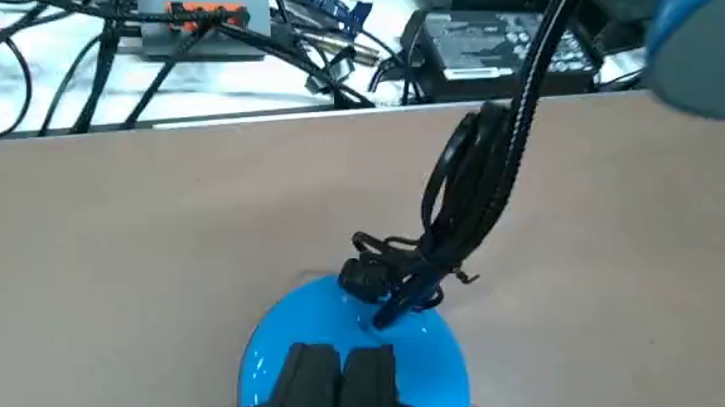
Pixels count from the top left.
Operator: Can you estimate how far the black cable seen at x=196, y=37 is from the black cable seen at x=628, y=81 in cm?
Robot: 46.1 centimetres.
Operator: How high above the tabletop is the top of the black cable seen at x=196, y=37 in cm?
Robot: 5.1 centimetres.
